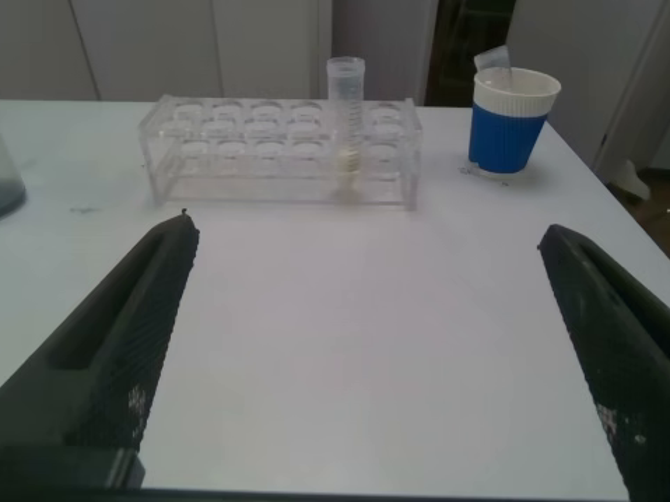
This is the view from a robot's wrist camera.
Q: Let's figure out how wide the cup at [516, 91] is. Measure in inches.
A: The cup at [516, 91]: about 2.5 inches.
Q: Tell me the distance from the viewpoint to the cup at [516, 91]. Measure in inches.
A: The camera is 17.1 inches from the cup at [516, 91].
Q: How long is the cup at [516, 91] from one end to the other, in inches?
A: Roughly 3.9 inches.
